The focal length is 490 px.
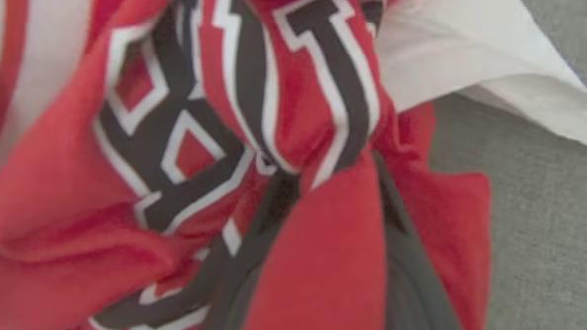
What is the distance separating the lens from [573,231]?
153mm

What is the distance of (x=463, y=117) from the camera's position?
0.168 m

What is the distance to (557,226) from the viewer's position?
0.154 m

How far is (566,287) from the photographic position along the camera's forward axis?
0.149m

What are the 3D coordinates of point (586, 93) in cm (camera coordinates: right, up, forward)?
(9.4, 2.3, 14.8)

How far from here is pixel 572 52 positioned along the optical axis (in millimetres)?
170

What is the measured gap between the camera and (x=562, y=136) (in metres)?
0.161

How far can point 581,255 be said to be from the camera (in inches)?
5.92

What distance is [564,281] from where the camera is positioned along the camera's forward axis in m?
0.149

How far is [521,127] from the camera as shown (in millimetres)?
164
